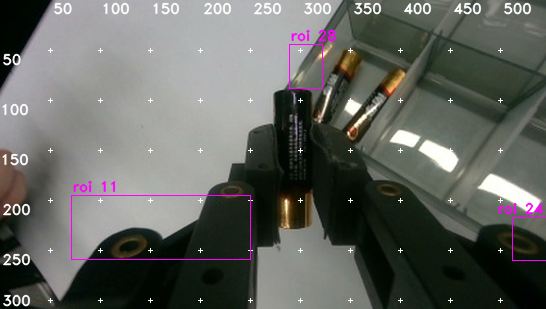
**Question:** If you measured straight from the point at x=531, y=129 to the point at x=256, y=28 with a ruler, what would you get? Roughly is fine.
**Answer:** 18 cm

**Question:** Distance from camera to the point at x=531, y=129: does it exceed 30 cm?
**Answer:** no

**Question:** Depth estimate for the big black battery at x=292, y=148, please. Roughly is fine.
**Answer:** 9 cm

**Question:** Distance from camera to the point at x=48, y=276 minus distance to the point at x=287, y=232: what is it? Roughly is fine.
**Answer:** 7 cm

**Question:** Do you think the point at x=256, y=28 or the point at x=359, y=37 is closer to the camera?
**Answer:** the point at x=359, y=37

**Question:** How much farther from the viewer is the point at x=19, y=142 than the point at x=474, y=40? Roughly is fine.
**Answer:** 14 cm

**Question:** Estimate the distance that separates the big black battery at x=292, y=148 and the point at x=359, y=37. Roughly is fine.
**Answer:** 12 cm

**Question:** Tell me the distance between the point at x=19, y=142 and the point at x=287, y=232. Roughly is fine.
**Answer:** 31 cm

